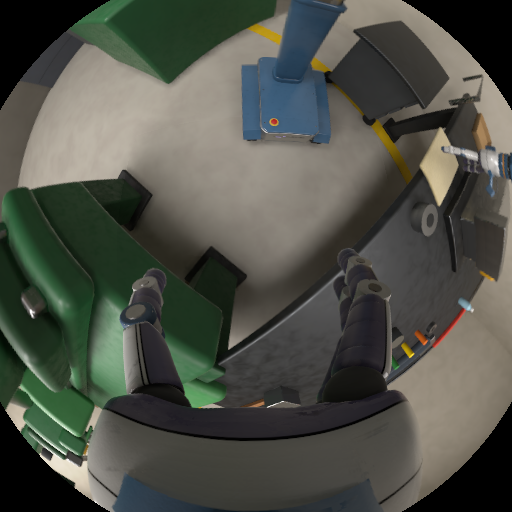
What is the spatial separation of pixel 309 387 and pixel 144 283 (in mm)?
953

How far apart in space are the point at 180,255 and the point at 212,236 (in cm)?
30.9

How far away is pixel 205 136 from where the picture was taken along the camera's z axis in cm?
97.7

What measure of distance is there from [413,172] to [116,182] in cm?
243.1

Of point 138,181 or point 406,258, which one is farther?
point 138,181

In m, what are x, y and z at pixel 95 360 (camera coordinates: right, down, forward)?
(-0.841, 0.547, 0.538)

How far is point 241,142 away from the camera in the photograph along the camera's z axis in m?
1.006

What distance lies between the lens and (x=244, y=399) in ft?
2.409

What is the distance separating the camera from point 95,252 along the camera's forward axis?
42.7cm

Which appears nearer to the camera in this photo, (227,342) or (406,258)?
(406,258)

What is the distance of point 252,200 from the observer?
1.159 meters

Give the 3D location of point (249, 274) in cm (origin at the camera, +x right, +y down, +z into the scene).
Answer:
(-5.0, 14.3, 136.6)

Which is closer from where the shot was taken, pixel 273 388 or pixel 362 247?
pixel 362 247

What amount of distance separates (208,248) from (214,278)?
0.931 feet

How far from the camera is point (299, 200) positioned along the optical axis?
1.164 metres

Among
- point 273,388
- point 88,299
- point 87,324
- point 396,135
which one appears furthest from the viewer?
point 396,135

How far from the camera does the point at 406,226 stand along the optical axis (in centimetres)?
40.2

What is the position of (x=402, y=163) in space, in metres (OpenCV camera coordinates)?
(1.269, -0.801, 1.015)

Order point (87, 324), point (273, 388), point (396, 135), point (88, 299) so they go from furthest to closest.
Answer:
1. point (396, 135)
2. point (273, 388)
3. point (87, 324)
4. point (88, 299)

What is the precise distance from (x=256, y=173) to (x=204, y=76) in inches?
35.59

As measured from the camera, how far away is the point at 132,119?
2.802ft

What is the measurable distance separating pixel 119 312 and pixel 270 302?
121.6 cm

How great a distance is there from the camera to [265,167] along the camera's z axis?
1076mm
